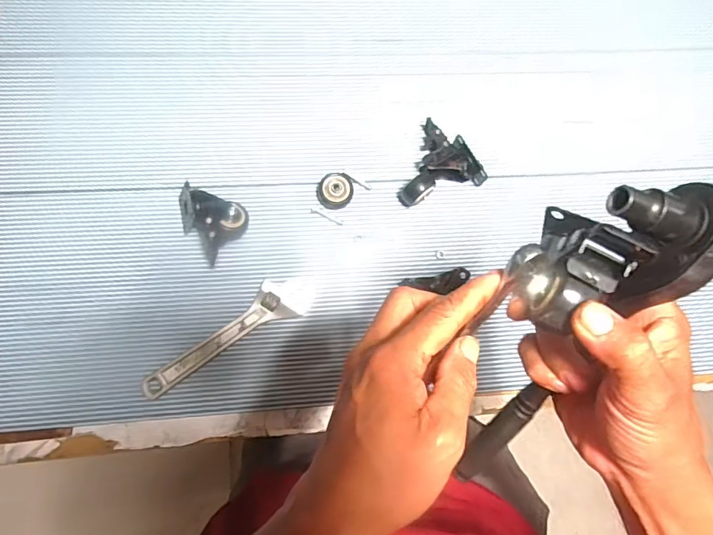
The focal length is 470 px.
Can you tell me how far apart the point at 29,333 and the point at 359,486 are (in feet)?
1.523

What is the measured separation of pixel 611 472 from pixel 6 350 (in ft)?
1.845

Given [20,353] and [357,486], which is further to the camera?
[20,353]

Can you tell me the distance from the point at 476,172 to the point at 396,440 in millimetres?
377

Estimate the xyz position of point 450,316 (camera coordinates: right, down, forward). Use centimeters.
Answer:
(4.9, 2.6, 24.5)

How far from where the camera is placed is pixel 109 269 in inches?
23.41

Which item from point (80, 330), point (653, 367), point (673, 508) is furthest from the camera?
point (80, 330)

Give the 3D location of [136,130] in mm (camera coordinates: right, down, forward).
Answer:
(-294, -183, 625)

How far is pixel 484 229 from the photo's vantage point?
1.727ft

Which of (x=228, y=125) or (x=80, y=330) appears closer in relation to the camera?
(x=80, y=330)

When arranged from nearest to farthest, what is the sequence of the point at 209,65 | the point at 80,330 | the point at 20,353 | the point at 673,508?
the point at 673,508, the point at 20,353, the point at 80,330, the point at 209,65

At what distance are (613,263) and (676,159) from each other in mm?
681

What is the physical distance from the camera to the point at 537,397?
0.297m

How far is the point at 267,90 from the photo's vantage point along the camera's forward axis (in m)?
0.700

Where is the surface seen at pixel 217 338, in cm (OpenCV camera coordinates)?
(-14.7, 7.5, 49.5)

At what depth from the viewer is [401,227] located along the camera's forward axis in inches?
21.18

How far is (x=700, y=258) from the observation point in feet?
0.714

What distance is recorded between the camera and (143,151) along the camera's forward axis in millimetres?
631

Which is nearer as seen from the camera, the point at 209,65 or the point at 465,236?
the point at 465,236

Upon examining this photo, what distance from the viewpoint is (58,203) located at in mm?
558

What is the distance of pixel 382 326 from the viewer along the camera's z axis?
0.266 metres

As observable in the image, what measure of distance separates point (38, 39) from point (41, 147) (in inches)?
4.92

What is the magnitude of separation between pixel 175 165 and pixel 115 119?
0.304ft
